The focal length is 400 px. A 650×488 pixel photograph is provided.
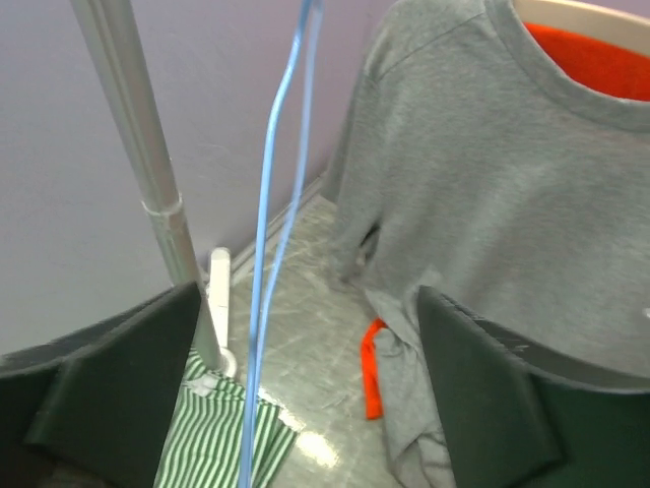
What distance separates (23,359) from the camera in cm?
7.7

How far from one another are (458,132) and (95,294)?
16.63 inches

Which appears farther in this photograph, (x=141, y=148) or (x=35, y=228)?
(x=35, y=228)

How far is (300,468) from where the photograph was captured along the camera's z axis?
47.9 centimetres

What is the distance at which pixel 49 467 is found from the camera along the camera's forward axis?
0.072 m

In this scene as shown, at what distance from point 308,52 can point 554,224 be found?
0.378 meters

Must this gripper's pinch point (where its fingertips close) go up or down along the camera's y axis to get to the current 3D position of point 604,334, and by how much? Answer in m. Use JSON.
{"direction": "down", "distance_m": 0.053}

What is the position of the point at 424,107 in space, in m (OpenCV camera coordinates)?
(0.090, -0.125, 0.355)

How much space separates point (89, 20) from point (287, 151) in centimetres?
50.2

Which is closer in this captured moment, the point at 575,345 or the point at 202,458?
the point at 575,345

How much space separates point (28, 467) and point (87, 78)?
0.324 meters

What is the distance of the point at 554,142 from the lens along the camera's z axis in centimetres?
28.6

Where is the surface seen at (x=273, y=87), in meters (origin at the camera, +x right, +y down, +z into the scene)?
(-0.065, -0.205, 0.513)

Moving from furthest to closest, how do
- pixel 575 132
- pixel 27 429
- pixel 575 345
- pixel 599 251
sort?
pixel 575 345 → pixel 599 251 → pixel 575 132 → pixel 27 429

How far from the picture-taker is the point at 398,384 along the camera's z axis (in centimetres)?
49.4

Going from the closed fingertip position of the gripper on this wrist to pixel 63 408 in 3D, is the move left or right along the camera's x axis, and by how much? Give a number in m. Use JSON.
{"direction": "left", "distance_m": 0.042}

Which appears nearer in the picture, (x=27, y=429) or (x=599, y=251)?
(x=27, y=429)

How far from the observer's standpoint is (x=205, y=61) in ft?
1.296

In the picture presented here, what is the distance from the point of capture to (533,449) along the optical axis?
0.067m

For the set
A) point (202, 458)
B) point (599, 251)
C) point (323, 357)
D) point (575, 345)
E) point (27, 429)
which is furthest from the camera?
point (323, 357)

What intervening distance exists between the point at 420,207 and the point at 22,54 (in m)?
0.357

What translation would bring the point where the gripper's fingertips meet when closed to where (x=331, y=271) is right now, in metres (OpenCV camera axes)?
(0.019, 0.023, 0.490)

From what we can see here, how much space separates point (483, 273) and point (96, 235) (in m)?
0.395

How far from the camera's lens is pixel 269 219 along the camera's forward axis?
27.77 inches

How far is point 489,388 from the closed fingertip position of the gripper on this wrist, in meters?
0.078

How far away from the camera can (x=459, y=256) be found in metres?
0.405

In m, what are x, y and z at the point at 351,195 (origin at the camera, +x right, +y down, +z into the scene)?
(0.034, -0.062, 0.485)
